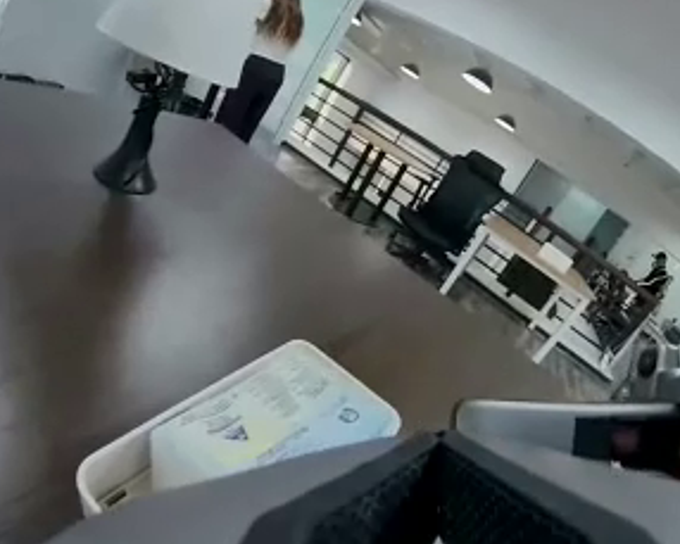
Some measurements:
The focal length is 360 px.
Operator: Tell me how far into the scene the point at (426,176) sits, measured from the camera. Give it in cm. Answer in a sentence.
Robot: Looking through the camera, the point at (426,176) is about 331.4 centimetres away.
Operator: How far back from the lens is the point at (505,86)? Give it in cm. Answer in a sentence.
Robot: The point at (505,86) has a depth from the camera of 402.7 centimetres.
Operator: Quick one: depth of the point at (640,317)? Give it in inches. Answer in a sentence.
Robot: From the lens, the point at (640,317) is about 112.4 inches away.
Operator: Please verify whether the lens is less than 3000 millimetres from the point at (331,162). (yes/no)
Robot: no
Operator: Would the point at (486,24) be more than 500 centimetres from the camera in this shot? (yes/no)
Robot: no
